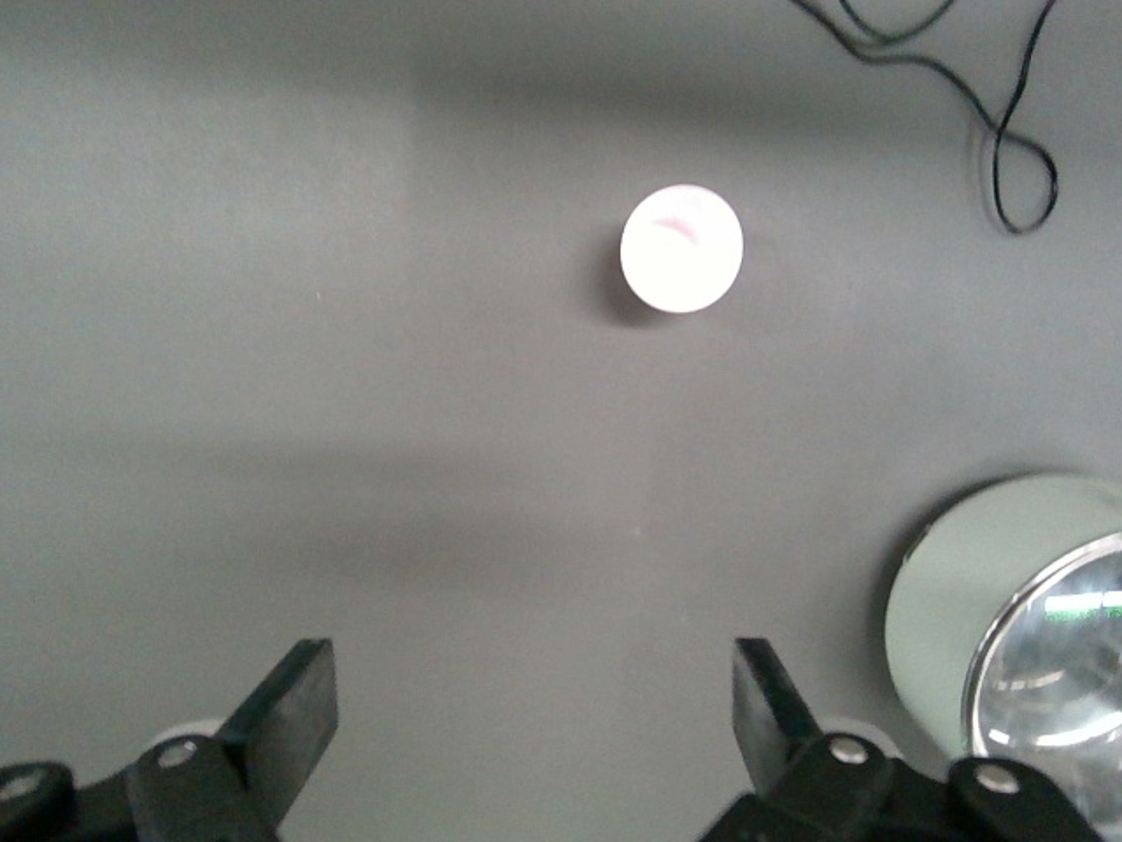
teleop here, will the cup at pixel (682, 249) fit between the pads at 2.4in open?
no
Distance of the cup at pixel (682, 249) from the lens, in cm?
50.2
